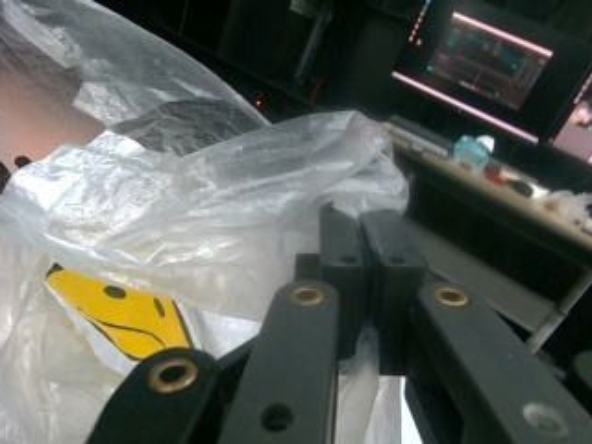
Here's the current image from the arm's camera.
From where the camera sits, does pixel <507, 274> lie nearer than pixel <333, 346>? Reply YES or NO. Answer: NO
How far does the camera sit from pixel <535, 263>? I need it in m. Roughly is fine. Tell me briefly. Answer: It's about 1.5 metres away.
Range to pixel <415, 26>? I need it in m. Roughly is fine. Tell me briefly. Answer: It's roughly 1.5 metres from the lens.
Which one is more distant from the lens: pixel <526, 378> or pixel <524, 56>? Tell me briefly. Answer: That would be pixel <524, 56>.
